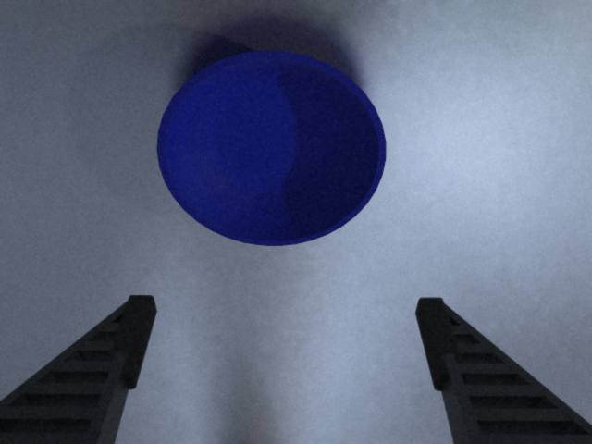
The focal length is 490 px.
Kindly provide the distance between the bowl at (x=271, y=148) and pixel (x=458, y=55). 3.4 inches.
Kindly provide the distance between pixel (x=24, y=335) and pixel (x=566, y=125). 12.6 inches.
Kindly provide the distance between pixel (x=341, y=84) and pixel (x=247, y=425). 11.5 inches.
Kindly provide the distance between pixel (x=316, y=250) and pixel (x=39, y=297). 6.4 inches.
